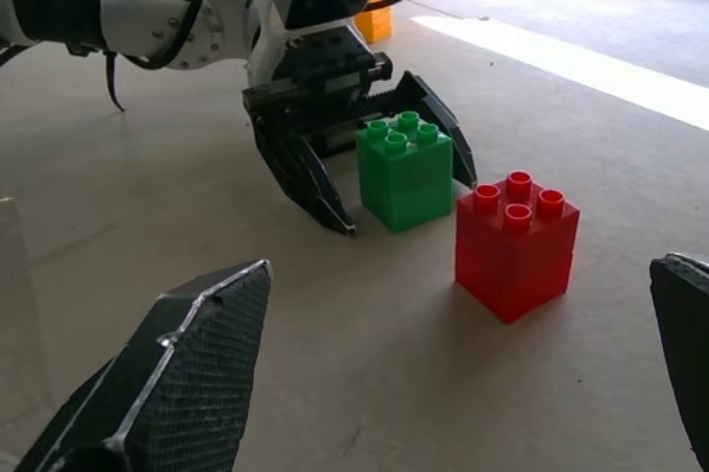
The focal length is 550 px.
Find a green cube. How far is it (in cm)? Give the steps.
Location: (403, 151)
Opposite edges: (401, 113), (410, 227)
Size in the image = sqrt((410 - 401)^2 + (227 - 113)^2) = 114 px
True size: about 5.1 cm
Depth = focal length * true size / size in the image = 550 * 5.1 / 114 = 24.6 cm
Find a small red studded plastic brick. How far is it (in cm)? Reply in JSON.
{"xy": [517, 227], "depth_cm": 18.1}
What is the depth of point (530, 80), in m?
0.38
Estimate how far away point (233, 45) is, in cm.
31.7
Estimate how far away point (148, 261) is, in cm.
23.3
